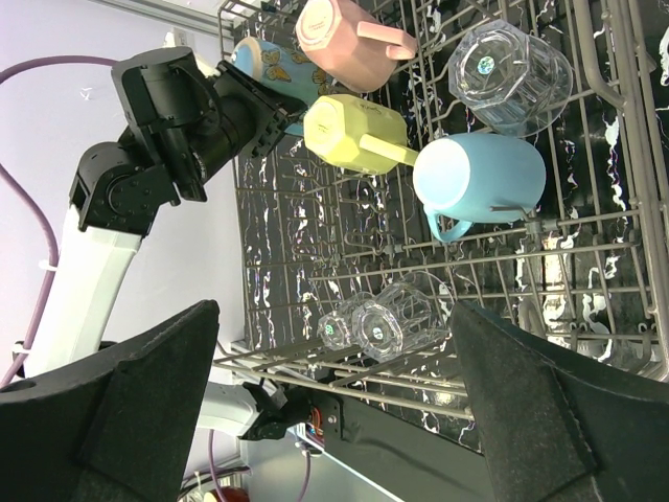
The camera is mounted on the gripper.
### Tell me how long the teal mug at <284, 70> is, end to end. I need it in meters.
0.125 metres

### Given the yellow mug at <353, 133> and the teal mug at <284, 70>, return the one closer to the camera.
the yellow mug

